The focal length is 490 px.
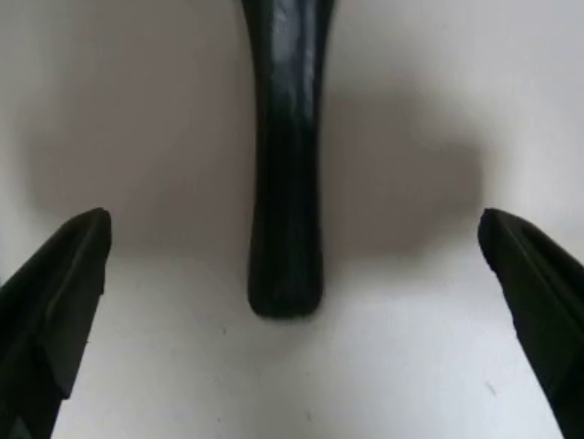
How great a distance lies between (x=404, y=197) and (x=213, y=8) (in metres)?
0.077

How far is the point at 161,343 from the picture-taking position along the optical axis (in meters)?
0.156

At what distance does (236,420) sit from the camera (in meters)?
0.164

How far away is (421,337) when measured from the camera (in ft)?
0.527

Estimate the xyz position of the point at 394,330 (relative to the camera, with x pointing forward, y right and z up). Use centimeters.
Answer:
(16.0, 3.3, -3.6)

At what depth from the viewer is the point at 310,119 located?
133 mm

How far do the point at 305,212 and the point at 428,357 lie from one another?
0.067 metres

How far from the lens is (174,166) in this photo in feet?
0.471

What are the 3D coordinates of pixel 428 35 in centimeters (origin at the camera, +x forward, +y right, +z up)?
(13.9, 3.8, 5.1)

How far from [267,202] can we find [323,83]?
36 millimetres

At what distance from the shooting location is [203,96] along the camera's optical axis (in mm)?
139

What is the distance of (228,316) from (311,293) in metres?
0.029

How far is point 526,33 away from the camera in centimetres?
14.0

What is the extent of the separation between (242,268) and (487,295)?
0.257ft

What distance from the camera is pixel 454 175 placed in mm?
148

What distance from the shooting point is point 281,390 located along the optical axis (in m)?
0.162

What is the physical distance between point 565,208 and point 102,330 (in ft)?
0.494

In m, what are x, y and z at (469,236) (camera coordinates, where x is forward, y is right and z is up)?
(0.153, 0.055, -0.006)
